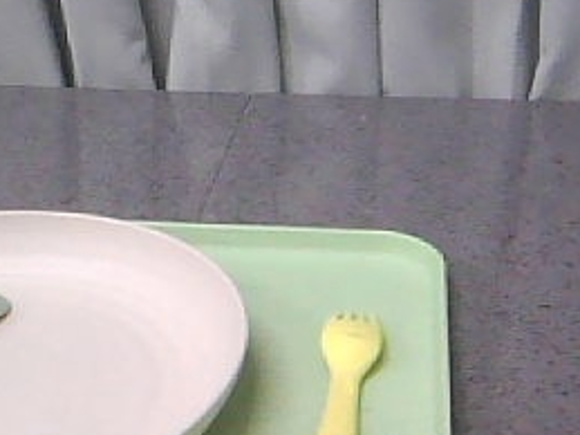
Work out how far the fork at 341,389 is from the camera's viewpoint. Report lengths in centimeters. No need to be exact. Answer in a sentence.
The z-distance from the camera to the fork at 341,389 is 43 cm.
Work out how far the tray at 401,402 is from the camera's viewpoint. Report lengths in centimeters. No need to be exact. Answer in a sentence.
The z-distance from the camera to the tray at 401,402 is 43 cm.
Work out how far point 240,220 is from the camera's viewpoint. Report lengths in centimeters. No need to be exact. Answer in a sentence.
The z-distance from the camera to point 240,220 is 58 cm.
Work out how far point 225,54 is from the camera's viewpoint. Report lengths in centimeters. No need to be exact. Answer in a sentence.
The z-distance from the camera to point 225,54 is 76 cm.
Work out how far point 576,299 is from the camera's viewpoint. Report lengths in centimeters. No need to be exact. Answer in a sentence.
The z-distance from the camera to point 576,299 is 51 cm.
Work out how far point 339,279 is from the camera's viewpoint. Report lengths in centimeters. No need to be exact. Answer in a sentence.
The z-distance from the camera to point 339,279 is 52 cm.
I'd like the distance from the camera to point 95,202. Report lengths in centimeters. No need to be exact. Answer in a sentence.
The z-distance from the camera to point 95,202 is 60 cm.
